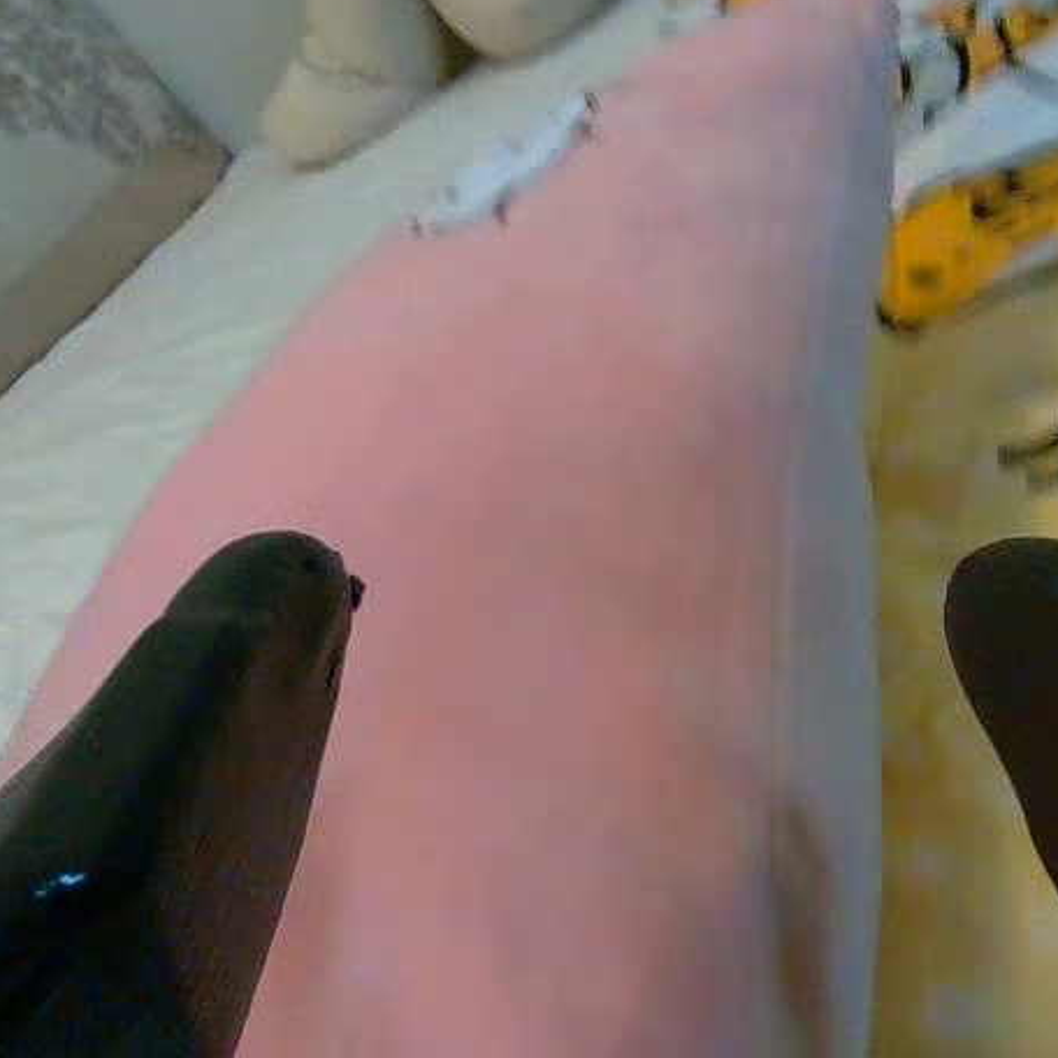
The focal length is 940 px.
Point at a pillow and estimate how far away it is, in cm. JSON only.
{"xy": [562, 418], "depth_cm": 18.5}
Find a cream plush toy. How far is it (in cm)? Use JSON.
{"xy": [395, 12], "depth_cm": 104.0}
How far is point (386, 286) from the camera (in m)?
0.245
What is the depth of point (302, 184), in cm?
112.1
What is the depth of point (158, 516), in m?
0.232
